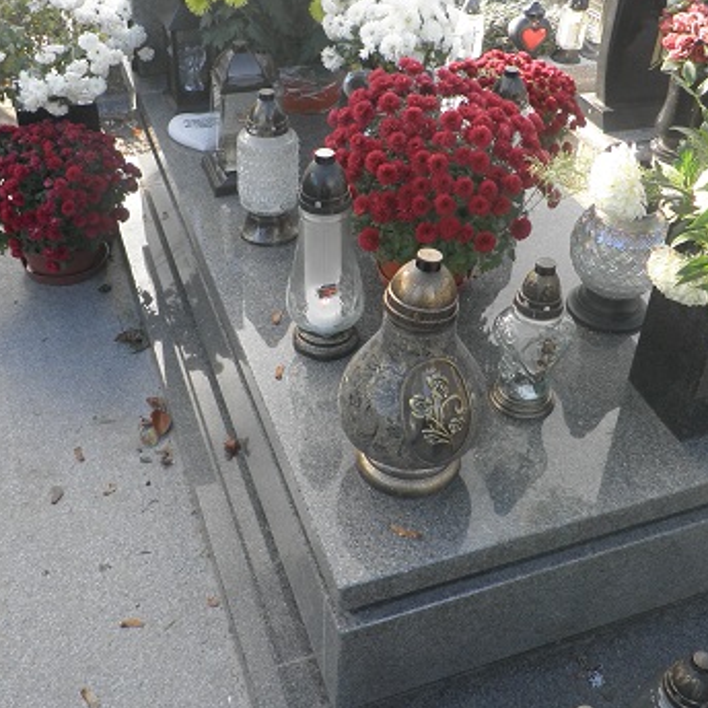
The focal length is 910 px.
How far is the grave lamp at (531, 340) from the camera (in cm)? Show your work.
Endpoints: (550, 260), (507, 417)
Actual size ≈ 25.4 cm
Size in the image = √((550 − 507)² + (417 − 260)²) = 163 px
Depth = focal length × actual size / size in the image = 910 × 25.4 / 163 = 141.8 cm
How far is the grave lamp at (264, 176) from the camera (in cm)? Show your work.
Endpoints: (268, 88), (267, 246)
Actual size ≈ 30.4 cm
Size in the image = √((268 − 267)² + (246 − 88)²) = 158 px
Depth = focal length × actual size / size in the image = 910 × 30.4 / 158 = 175.1 cm
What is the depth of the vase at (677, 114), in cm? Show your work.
Endpoints: (678, 82), (653, 159)
Actual size ≈ 23.2 cm
Size in the image = √((678 − 653)² + (159 − 82)²) = 81 px
Depth = focal length × actual size / size in the image = 910 × 23.2 / 81 = 260.6 cm
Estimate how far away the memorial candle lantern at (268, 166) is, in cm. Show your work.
Endpoints: (268, 88), (268, 246)
Actual size ≈ 30.4 cm
Size in the image = 246 − 88 = 158 px
Depth = focal length × actual size / size in the image = 910 × 30.4 / 158 = 175.1 cm
